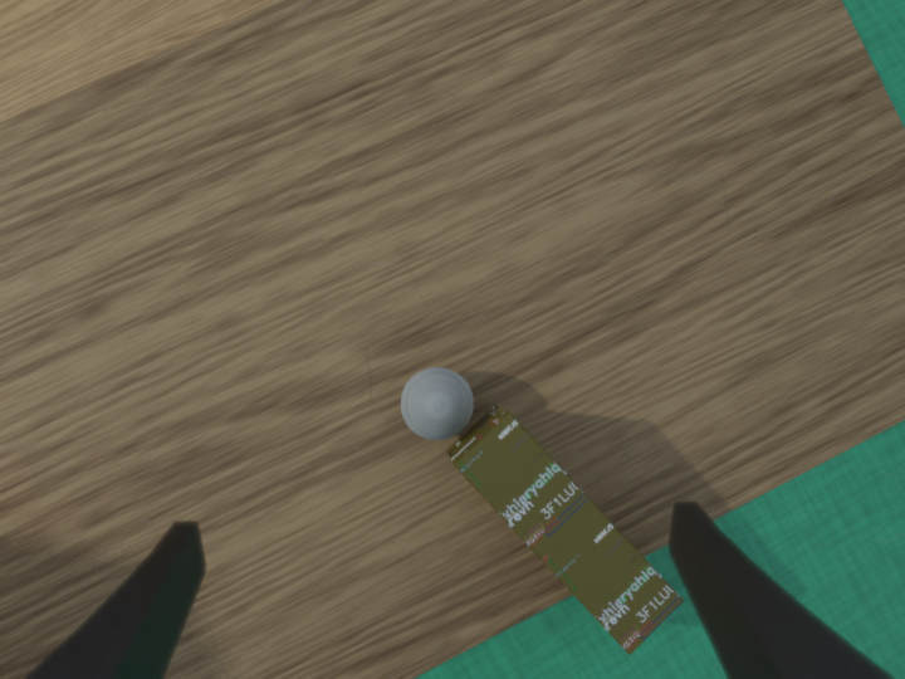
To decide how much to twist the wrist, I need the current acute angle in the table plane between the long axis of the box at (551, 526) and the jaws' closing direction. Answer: around 49 deg
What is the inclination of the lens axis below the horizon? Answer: around 86 deg
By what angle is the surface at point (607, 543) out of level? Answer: around 0 deg
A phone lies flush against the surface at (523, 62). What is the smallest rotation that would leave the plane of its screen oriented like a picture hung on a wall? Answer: around 90 deg
